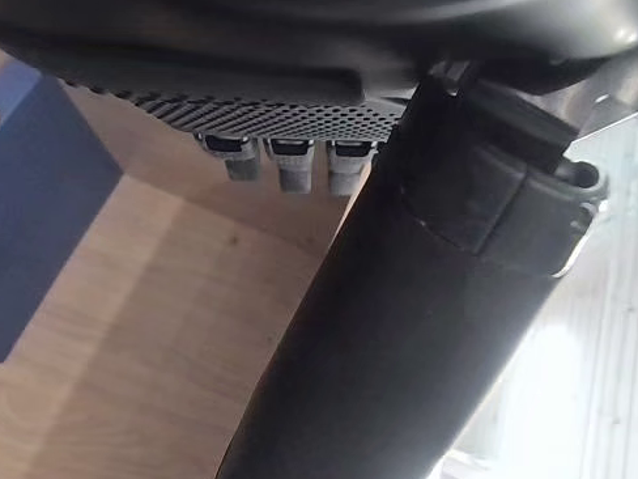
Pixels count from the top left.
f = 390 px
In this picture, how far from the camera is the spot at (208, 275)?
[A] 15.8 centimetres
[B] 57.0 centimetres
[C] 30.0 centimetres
B
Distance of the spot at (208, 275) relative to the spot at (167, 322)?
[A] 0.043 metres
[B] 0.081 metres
B
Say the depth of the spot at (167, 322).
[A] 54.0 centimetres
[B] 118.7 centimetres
A
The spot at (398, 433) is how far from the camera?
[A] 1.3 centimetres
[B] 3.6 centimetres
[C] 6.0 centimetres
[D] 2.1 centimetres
C
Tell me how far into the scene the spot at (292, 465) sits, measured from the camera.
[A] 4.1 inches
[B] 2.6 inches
B
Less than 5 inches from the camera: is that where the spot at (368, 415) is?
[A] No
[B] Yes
B
